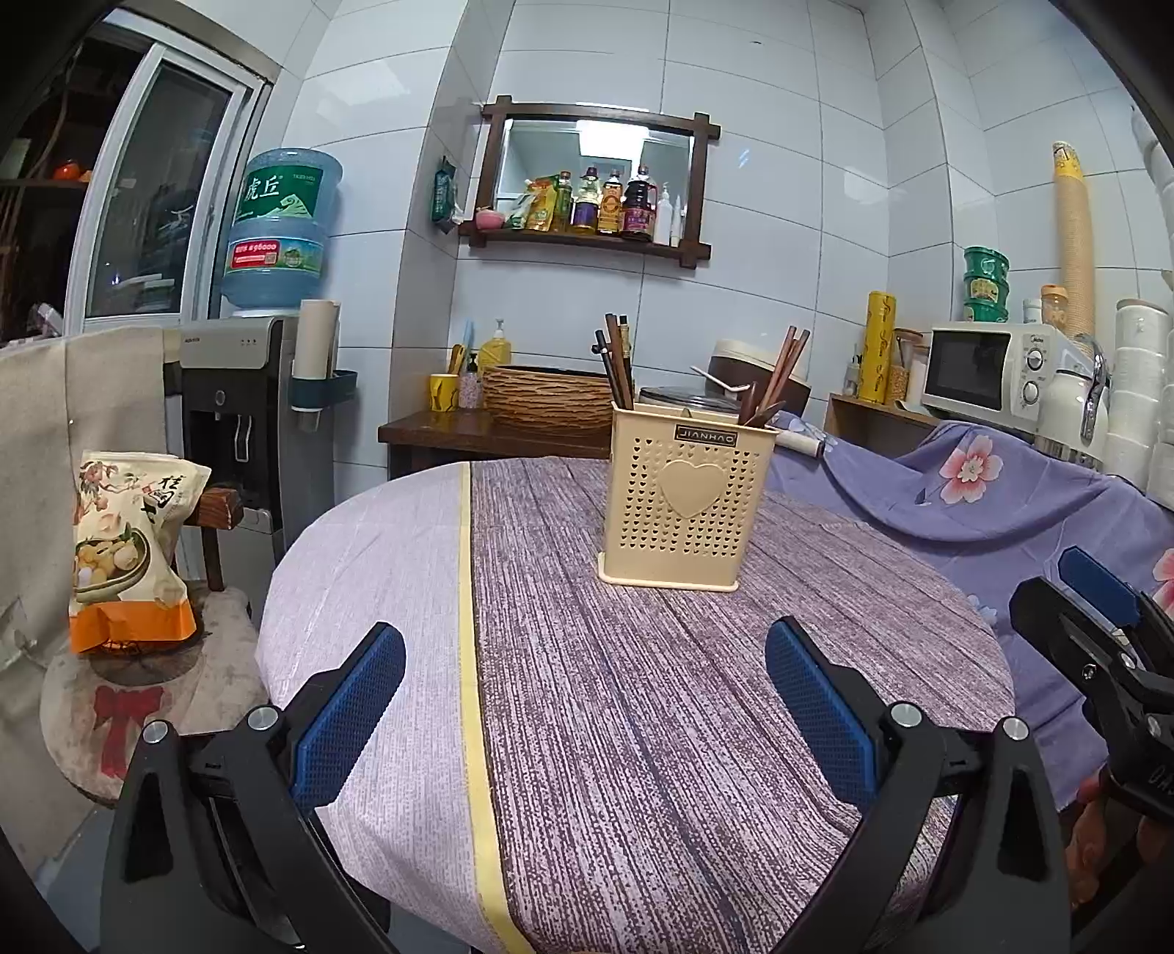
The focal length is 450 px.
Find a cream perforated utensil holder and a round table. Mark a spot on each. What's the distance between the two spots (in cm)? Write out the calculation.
Cream perforated utensil holder: at (688, 505), depth ≈ 37.7 cm
Round table: at (602, 704), depth ≈ 25.0 cm
Difference across the image ≈ 14.0 cm
Depth difference = 37.7 − 25.0 = 12.7 cm
Total distance = √(difference across the image² + depth difference²) = √(14.0² + 12.7²) = 18.9 cm
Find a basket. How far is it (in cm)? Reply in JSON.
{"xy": [547, 400], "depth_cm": 97.5}
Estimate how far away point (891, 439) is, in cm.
116.5
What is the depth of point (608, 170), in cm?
116.9
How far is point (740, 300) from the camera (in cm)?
129.1
